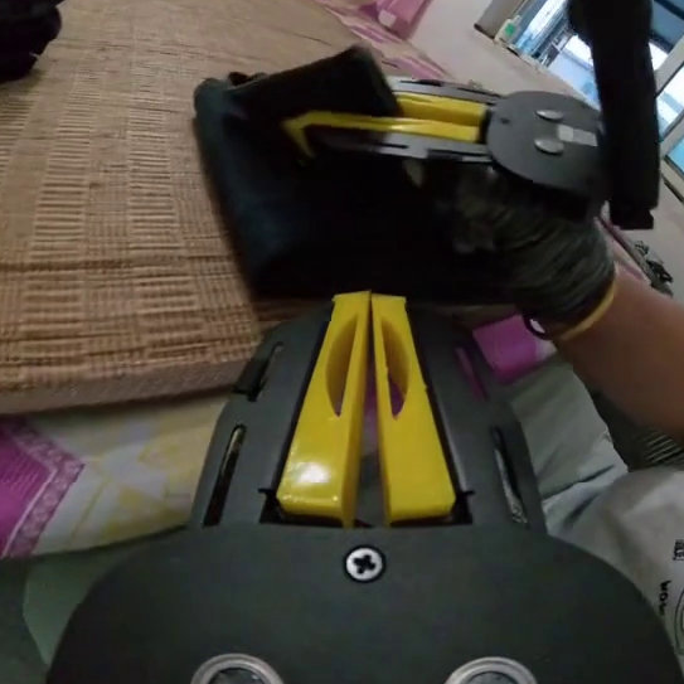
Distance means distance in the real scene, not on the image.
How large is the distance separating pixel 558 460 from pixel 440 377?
1.678ft

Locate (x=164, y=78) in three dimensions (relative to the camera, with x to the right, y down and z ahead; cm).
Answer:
(-21.9, -29.6, 31.5)

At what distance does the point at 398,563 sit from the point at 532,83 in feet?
5.611

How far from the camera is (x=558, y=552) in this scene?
1.88 inches

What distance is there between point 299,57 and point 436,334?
680mm

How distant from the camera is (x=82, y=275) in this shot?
0.179 m

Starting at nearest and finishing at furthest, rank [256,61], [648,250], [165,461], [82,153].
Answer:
[165,461], [82,153], [256,61], [648,250]

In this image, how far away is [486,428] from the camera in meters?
0.075

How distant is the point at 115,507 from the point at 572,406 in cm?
66.2

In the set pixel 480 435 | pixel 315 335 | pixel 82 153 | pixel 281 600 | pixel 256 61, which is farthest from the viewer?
pixel 256 61

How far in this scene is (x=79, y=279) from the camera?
0.581 feet

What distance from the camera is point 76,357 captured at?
15.8 cm

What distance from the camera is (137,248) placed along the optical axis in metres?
0.206

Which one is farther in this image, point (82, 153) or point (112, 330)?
point (82, 153)

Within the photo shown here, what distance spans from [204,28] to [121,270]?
0.576m

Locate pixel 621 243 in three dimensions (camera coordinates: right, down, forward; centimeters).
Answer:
(93.8, -30.3, 92.9)

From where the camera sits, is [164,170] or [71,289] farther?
[164,170]

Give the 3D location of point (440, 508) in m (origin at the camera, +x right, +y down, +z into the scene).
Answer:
(0.018, 0.033, 0.064)

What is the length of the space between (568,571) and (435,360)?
0.060 meters

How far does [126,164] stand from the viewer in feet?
0.767

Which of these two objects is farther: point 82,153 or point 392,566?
point 82,153

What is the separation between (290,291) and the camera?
227 mm

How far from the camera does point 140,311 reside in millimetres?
188
